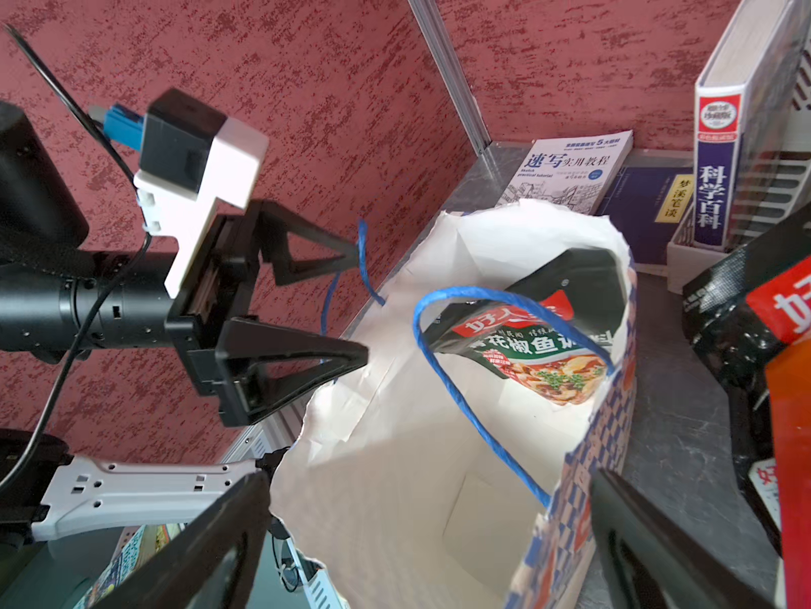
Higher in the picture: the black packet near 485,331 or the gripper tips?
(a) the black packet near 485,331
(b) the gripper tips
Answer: (a) the black packet near 485,331
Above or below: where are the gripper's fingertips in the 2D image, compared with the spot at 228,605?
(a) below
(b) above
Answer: (b) above
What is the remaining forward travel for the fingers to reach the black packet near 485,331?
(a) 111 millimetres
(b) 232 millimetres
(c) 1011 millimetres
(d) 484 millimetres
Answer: (b) 232 millimetres
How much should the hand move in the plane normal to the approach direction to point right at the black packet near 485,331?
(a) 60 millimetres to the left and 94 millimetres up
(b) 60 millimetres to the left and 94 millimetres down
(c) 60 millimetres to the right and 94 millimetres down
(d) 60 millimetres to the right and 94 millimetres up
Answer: (c) 60 millimetres to the right and 94 millimetres down
